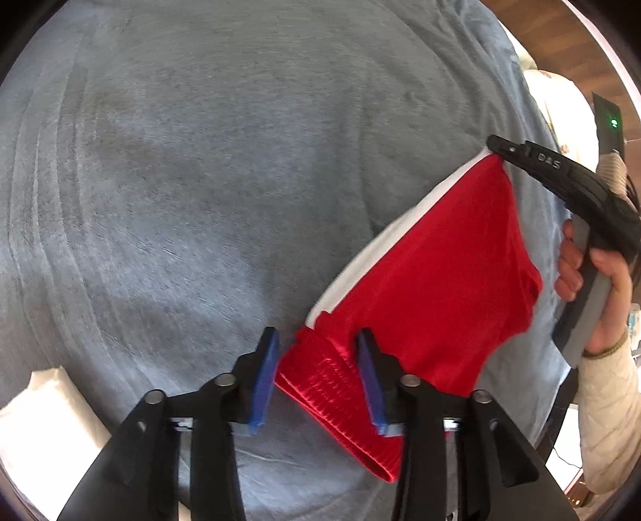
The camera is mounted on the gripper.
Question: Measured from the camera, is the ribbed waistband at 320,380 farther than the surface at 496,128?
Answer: No

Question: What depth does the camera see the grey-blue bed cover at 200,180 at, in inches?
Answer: Around 4.4 inches

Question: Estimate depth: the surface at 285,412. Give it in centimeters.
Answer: Around 12.7 centimeters

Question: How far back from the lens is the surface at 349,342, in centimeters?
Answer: Around 11.2 centimeters

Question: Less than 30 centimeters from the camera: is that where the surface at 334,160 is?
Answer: Yes

